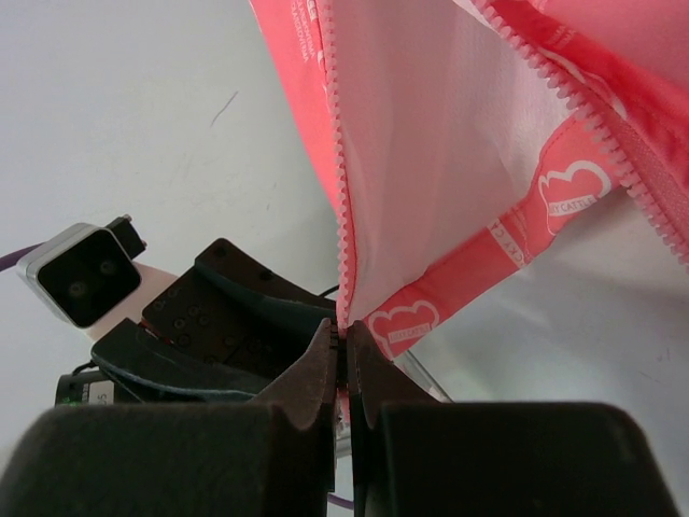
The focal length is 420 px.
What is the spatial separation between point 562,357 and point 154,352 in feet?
0.62

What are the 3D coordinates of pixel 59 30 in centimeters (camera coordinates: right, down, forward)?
(-44.2, -35.1, 63.8)

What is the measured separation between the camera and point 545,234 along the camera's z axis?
164 mm

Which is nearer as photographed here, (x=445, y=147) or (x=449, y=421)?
(x=449, y=421)

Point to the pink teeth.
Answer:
(341, 196)

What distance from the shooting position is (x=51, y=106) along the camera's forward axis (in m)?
0.66

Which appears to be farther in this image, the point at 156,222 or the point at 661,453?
the point at 156,222

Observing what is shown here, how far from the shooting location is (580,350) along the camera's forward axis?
0.18 meters

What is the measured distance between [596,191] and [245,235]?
0.68m

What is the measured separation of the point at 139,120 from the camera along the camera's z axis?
2.246 ft

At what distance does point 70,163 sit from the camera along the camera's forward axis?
681 millimetres

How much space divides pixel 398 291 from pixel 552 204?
6.9 cm

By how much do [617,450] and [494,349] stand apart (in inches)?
9.51

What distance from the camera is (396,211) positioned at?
164mm

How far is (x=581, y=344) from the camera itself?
176 millimetres

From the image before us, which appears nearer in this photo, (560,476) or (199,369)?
(560,476)

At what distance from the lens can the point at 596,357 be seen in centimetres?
16.9

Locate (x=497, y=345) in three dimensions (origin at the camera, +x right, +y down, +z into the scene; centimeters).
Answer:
(9.0, 5.1, 25.5)
